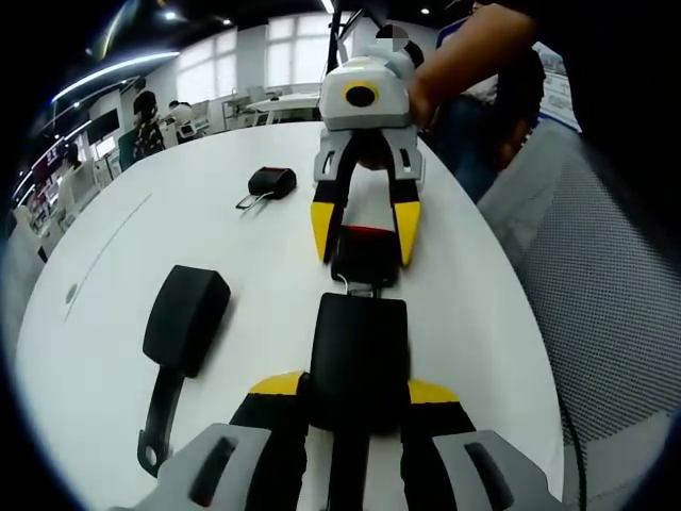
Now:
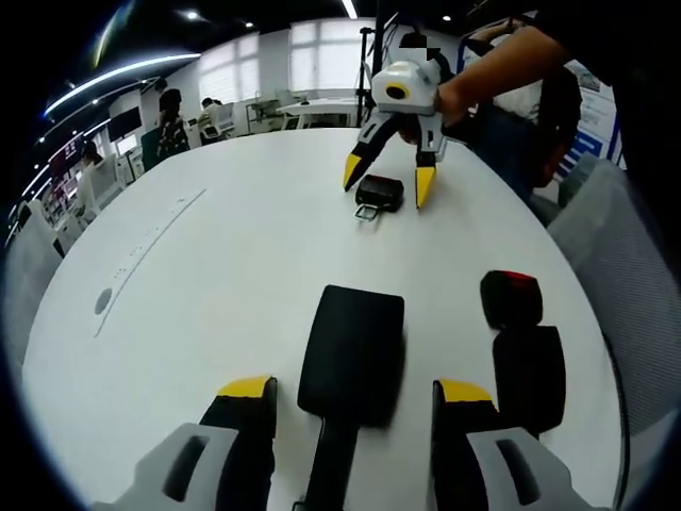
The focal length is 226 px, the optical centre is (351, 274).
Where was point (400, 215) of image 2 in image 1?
[289, 198]
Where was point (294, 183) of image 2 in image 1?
[216, 180]
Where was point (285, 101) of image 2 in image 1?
[257, 98]
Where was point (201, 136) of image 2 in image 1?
[177, 135]
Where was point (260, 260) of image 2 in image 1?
[168, 246]
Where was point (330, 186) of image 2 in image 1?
[242, 180]
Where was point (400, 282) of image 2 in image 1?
[257, 257]
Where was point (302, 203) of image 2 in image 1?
[214, 197]
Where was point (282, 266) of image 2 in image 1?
[179, 250]
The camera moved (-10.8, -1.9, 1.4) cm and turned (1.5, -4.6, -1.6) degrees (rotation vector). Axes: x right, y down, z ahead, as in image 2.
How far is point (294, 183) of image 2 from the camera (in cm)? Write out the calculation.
Same point in image 1: (216, 180)
Lens distortion: too large to triangulate
Depth by eye ≈ 30.6 cm
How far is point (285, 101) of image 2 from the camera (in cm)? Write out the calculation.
Same point in image 1: (257, 98)
Lens distortion: too large to triangulate
Depth by eye ≈ 181.5 cm
